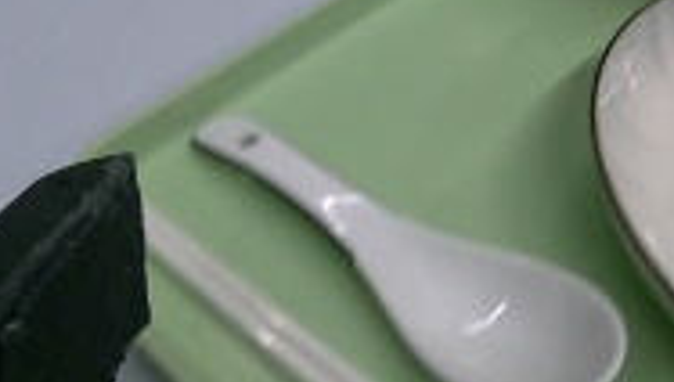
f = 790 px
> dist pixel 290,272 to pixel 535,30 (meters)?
Approx. 0.136 meters
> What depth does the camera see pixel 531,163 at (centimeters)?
Approx. 24.0 centimeters
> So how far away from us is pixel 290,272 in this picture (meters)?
Approx. 0.212 meters
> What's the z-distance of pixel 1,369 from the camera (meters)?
Approx. 0.066 meters
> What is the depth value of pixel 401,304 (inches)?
Approx. 7.9 inches
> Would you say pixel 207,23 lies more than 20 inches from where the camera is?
Nope
